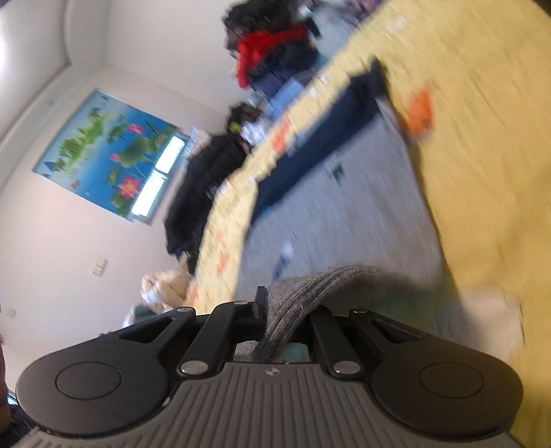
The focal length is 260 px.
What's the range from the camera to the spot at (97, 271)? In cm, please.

197.0 cm.

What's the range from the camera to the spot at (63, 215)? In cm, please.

189.5 cm.

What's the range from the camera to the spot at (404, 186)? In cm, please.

23.1 cm.

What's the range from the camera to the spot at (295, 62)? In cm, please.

153.1 cm.

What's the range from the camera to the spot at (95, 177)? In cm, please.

212.8 cm.

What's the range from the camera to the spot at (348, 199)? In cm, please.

32.0 cm.

